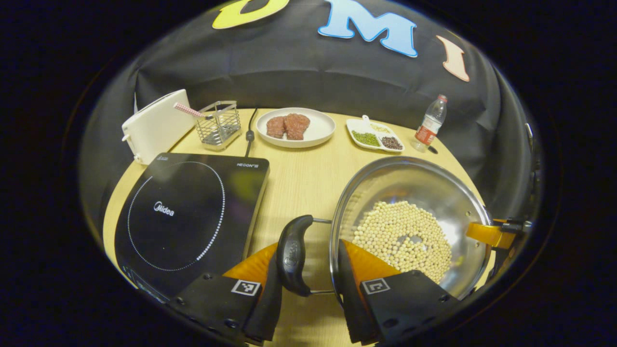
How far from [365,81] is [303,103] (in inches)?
9.23

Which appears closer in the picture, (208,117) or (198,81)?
(208,117)

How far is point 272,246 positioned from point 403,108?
62.7cm

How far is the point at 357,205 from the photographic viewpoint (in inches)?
7.74

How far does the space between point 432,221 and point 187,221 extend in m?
0.38

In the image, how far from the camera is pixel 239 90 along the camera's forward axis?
43.6cm

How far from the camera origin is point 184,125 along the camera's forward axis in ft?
1.15

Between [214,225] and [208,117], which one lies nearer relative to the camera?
[214,225]

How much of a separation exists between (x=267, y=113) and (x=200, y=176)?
312 mm

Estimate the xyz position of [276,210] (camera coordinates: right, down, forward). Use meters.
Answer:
(-0.052, 0.063, 0.236)

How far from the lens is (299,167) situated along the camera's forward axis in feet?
1.01

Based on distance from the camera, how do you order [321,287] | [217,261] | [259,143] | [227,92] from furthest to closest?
[227,92] > [259,143] > [321,287] > [217,261]

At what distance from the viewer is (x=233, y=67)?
1.165 feet

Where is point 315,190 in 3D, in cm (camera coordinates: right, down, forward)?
(1.1, 3.1, 27.1)

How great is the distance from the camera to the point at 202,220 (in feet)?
0.50

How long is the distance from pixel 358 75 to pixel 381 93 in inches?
4.22

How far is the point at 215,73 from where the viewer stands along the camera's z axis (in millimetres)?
358

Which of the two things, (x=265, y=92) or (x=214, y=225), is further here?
(x=265, y=92)

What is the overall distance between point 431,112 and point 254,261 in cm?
53.0

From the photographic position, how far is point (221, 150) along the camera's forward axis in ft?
1.10

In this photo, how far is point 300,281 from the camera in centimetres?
8.8

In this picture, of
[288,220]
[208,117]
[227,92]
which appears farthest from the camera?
[227,92]

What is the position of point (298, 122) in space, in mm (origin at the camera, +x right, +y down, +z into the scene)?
(-31, -165, 402)
